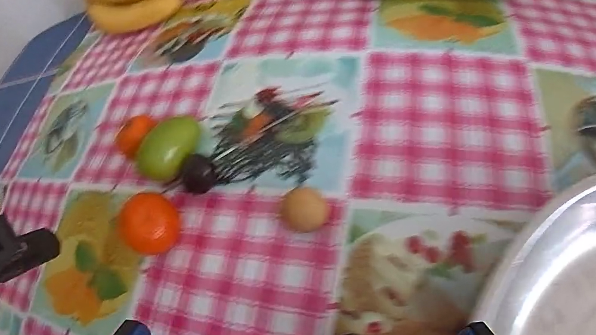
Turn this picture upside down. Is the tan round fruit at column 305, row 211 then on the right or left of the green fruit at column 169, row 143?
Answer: left
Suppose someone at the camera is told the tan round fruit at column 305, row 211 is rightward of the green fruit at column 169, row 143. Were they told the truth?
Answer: yes
